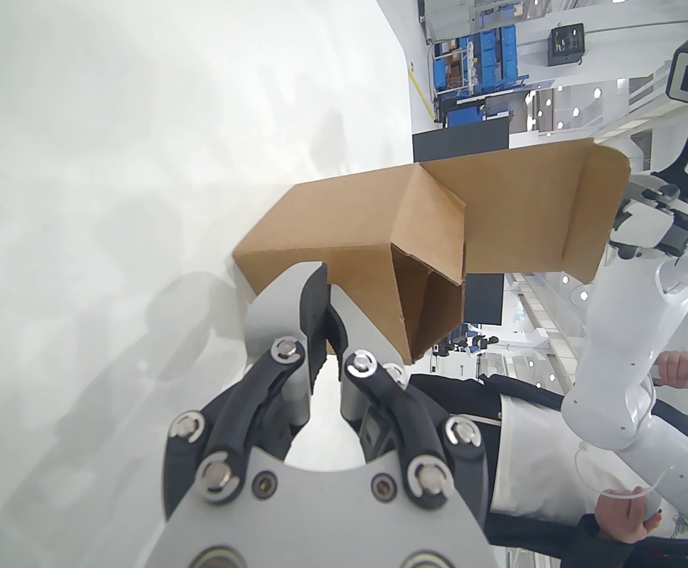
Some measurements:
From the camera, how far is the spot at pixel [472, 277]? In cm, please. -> Roughly 109.9 centimeters from the viewpoint.
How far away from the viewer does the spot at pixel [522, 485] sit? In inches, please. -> I'd estimate 24.7 inches.
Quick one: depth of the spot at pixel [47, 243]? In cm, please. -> Close to 7.6 centimeters.
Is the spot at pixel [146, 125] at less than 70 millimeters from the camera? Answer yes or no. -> no
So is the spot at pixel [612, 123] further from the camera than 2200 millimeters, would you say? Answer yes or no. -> yes
